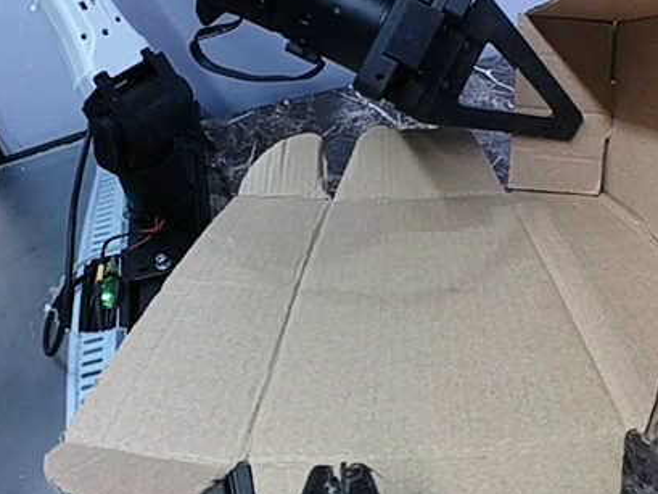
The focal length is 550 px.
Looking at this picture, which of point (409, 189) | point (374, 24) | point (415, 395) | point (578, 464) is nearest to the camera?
point (578, 464)

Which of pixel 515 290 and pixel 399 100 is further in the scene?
pixel 399 100

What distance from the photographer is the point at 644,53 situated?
198 millimetres

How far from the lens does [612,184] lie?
24.4cm

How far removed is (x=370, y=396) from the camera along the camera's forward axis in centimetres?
14.1

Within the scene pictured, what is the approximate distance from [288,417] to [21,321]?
39.3 cm

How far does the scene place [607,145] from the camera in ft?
0.807

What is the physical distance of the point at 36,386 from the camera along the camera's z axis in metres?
0.379

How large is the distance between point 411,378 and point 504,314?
4.2 centimetres

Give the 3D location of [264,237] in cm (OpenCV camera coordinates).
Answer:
(-2.7, -0.4, 22.8)

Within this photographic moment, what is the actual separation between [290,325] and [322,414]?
0.041m

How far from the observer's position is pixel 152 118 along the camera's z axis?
419mm

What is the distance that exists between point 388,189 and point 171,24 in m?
0.456

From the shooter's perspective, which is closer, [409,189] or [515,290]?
[515,290]

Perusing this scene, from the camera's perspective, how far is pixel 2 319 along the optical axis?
0.435m

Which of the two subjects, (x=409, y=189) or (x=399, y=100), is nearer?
(x=399, y=100)

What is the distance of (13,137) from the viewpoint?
0.641 metres

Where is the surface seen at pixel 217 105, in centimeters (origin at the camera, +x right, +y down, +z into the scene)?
(-14.1, -17.8, 67.3)

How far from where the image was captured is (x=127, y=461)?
0.122 metres

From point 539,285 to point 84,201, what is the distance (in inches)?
19.62

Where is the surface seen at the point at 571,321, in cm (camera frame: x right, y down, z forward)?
(7.6, 2.4, 16.1)

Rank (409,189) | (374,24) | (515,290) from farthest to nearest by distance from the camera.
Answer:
1. (409,189)
2. (374,24)
3. (515,290)

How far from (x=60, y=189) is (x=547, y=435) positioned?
0.587m
